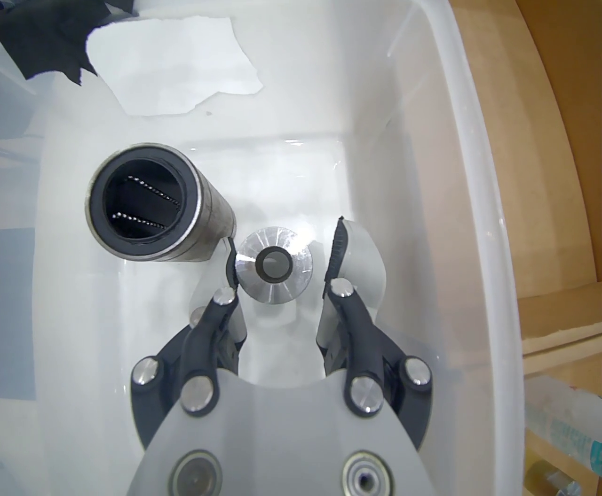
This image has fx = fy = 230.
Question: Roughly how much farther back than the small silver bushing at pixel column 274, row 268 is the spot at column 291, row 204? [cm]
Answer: 5.7 centimeters

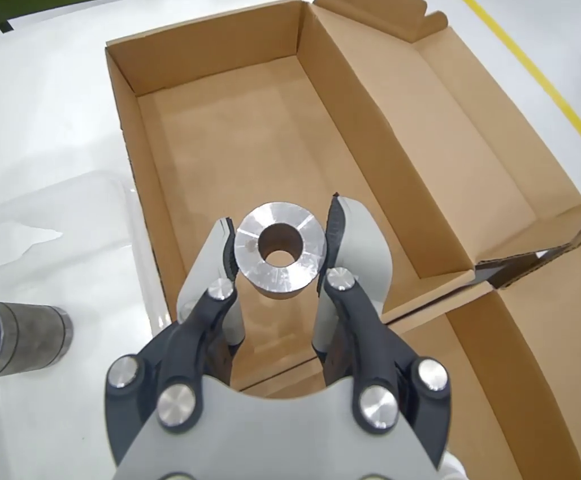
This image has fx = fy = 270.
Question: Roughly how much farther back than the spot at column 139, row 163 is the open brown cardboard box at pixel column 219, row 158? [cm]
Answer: 5.7 centimeters

